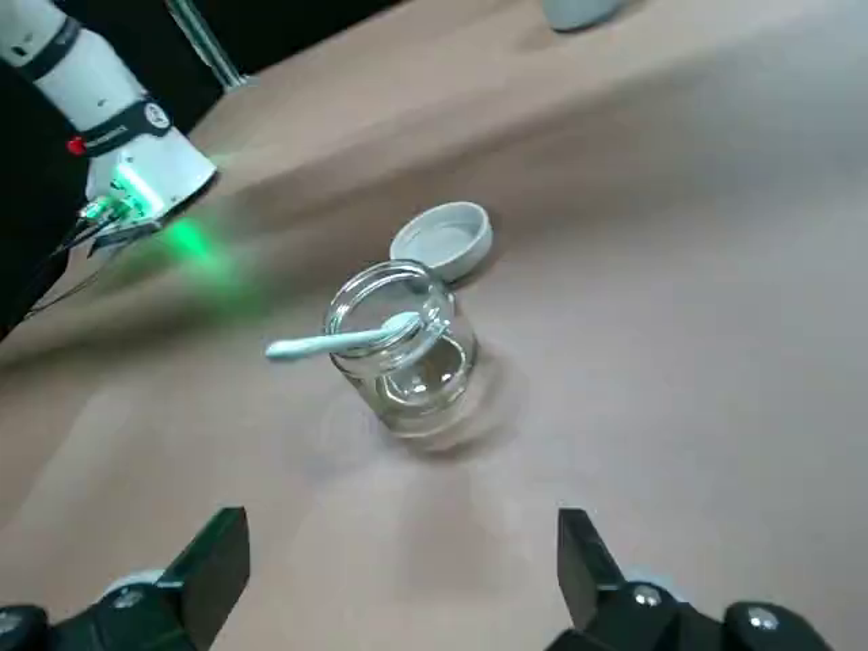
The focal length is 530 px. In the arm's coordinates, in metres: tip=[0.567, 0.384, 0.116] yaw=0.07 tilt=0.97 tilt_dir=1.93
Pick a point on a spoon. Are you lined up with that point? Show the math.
Spoon: pixel (285, 349)
Going straight down, the gripper lands at: (513, 619)
Error right in the picture ≈ -0.076 m
Error up in the picture ≈ 0.105 m
Picture right, in the arm's axes = (cos(yaw), sin(yaw)) = (cos(0.07), sin(0.07)) = (0.998, 0.070)
Picture up, in the arm's axes = (-sin(yaw), cos(yaw)) = (-0.070, 0.998)
Move = error right * picture right + error up * picture up = -0.076 * (0.998, 0.070) + 0.105 * (-0.070, 0.998) = (-0.083, 0.099) m
New position = tip + move = (0.567, 0.384) + (-0.083, 0.099) = (0.484, 0.483) m
Distance to move = sqrt((-0.083)^2 + 0.099^2) = 0.129 m
Lined up (within 0.02 m)? 0.129 >= 0.02, so no
